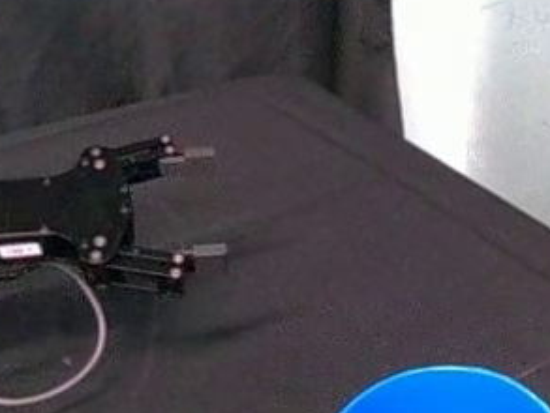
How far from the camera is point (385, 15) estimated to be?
3.230ft

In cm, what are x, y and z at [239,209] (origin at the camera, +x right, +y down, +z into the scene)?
(-2.8, 0.3, 64.1)

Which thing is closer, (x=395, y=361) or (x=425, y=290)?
(x=395, y=361)

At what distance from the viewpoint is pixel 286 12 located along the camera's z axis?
0.925 m

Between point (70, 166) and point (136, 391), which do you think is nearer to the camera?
point (136, 391)

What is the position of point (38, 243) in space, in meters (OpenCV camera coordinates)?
(-0.125, 0.021, 0.424)

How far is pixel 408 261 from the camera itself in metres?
0.543

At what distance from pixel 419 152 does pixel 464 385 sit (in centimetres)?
54.2

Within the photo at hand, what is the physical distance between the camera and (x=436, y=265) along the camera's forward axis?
1.752ft

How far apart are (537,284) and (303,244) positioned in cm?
18.2

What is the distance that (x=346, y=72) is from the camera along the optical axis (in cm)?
101.5

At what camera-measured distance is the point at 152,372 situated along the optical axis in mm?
471

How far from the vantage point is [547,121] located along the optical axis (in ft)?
3.016

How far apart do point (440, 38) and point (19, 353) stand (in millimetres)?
768

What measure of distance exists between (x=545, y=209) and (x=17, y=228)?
2.435 ft

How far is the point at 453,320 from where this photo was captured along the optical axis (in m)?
0.476

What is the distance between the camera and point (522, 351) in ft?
1.441

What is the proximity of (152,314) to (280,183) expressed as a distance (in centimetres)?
19.9

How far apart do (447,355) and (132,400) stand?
0.633 feet

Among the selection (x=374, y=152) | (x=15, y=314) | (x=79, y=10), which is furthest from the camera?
(x=79, y=10)

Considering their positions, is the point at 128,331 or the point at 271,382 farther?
the point at 128,331

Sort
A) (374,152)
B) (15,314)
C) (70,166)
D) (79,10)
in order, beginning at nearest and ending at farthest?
(15,314), (374,152), (70,166), (79,10)

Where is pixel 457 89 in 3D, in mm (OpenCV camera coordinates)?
(269, -173, 1086)
